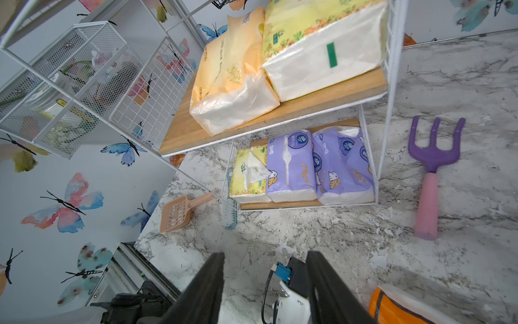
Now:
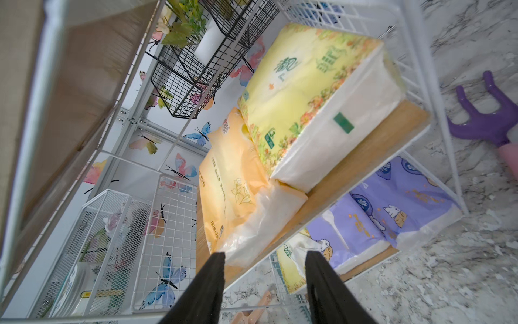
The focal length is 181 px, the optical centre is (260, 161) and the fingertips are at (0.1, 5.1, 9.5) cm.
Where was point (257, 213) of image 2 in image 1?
[239, 89]
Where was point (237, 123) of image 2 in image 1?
[257, 19]
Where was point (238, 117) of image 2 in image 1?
[261, 15]
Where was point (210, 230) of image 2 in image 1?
[197, 93]
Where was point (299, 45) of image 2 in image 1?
out of view
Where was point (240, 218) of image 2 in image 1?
[225, 89]
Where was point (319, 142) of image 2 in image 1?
[308, 60]
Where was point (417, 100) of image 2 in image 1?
[386, 70]
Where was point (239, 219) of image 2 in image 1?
[224, 90]
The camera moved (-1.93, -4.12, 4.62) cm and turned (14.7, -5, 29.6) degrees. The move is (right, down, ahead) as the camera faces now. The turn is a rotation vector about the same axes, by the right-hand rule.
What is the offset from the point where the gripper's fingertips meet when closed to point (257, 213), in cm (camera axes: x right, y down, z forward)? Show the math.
Match in image 1: (239, 89)
Lens distortion: small, but non-square pixels can throw off triangulation
Estimated depth ≈ 13.7 cm
Right of the camera ≈ -0.2 cm
Down from the camera ≈ 3.7 cm
From the fingertips = (right, down, depth) - fingertips = (-0.2, 3.7, 13.7) - (0.1, 5.1, 9.5) = (-0.3, -1.4, 4.2) cm
Between the fingers? no
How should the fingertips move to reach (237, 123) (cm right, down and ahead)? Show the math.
Match in image 1: (257, 19)
Lens distortion: small, but non-square pixels can throw off triangulation
Estimated depth ≈ 18.7 cm
Right of the camera ≈ -2.4 cm
Down from the camera ≈ -3.6 cm
From the fingertips = (right, down, depth) - fingertips = (-2.4, -3.6, 18.7) - (0.1, 5.1, 9.5) = (-2.5, -8.7, 9.2) cm
Between the fingers? no
